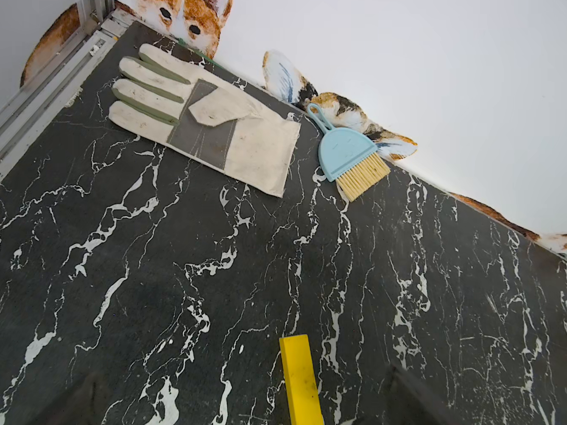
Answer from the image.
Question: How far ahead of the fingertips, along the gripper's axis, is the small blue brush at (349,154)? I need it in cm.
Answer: approximately 37.8 centimetres

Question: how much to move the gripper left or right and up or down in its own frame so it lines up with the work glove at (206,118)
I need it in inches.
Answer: left: 2.2 inches, up: 1.2 inches

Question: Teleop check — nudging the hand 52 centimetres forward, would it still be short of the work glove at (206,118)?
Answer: no

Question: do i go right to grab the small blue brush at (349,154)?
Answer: yes

